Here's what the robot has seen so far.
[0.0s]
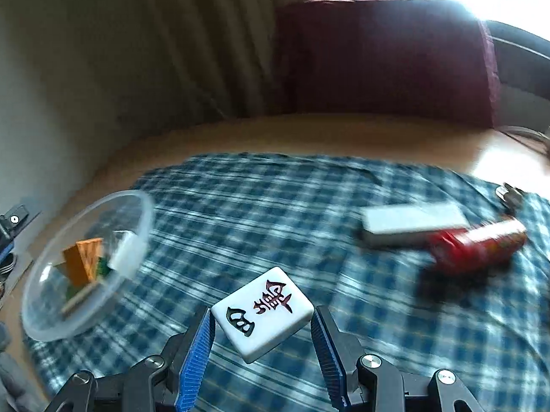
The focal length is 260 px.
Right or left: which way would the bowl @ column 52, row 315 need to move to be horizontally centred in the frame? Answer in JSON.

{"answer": "right"}

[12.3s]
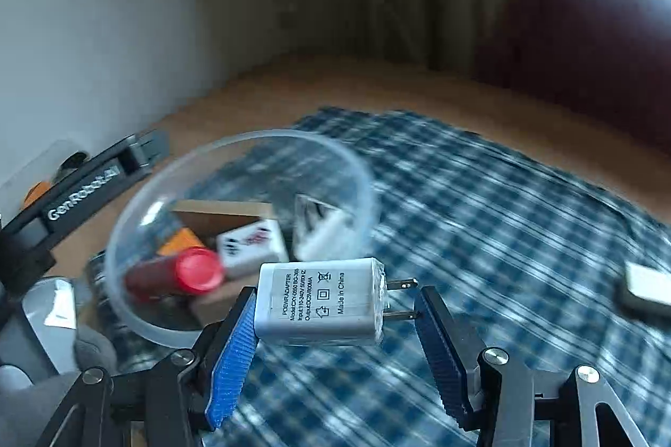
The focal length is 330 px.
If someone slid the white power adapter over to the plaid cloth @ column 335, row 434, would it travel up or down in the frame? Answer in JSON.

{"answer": "down"}

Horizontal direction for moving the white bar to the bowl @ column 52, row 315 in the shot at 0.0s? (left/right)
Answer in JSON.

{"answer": "left"}

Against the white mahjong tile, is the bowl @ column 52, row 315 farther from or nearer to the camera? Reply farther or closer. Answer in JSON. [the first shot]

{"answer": "farther"}

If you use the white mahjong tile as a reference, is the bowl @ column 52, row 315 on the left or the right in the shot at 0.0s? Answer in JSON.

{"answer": "left"}

